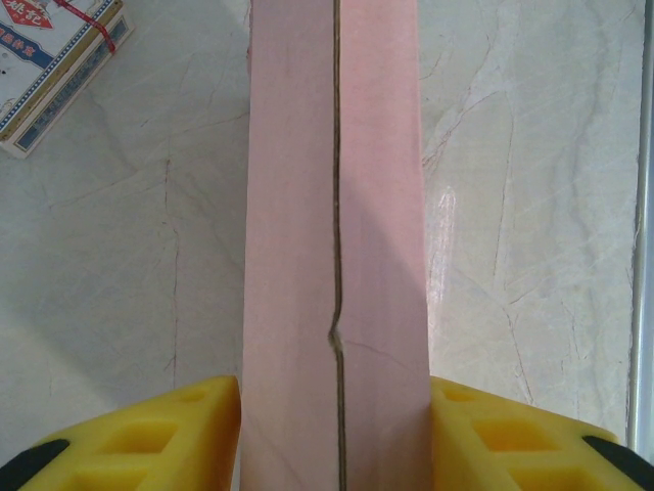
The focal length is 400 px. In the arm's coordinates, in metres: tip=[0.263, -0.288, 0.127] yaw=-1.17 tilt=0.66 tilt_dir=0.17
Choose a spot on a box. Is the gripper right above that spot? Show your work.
Box: at (332, 205)
Spot straight below the gripper: (324, 398)
Offset right in the picture: about -0.004 m
Offset up in the picture: about 0.037 m
Picture right, in the arm's axes = (cos(yaw), sin(yaw)) = (cos(-1.17), sin(-1.17)) = (0.390, -0.921)
Picture up, in the arm's axes = (-sin(yaw), cos(yaw)) = (0.921, 0.390)
Move = offset right * picture right + offset up * picture up = -0.004 * (0.390, -0.921) + 0.037 * (0.921, 0.390) = (0.033, 0.018) m
Goal = tip + move = (0.263, -0.288) + (0.033, 0.018) = (0.296, -0.270) m
Distance to move = sqrt(0.033^2 + 0.018^2) = 0.038 m
Lined up (within 0.02 m)? 0.038 >= 0.02, so no
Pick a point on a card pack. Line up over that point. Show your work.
Card pack: at (46, 61)
Spot straight below the gripper: (324, 398)
Offset right in the picture: about -0.112 m
Offset up in the picture: about 0.134 m
Picture right, in the arm's axes = (cos(yaw), sin(yaw)) = (cos(-1.17), sin(-1.17)) = (0.390, -0.921)
Picture up, in the arm's axes = (-sin(yaw), cos(yaw)) = (0.921, 0.390)
Move = offset right * picture right + offset up * picture up = -0.112 * (0.390, -0.921) + 0.134 * (0.921, 0.390) = (0.080, 0.155) m
Goal = tip + move = (0.263, -0.288) + (0.080, 0.155) = (0.343, -0.133) m
Distance to move = sqrt(0.080^2 + 0.155^2) = 0.174 m
Lined up before moving (within 0.02 m)? 0.174 >= 0.02, so no
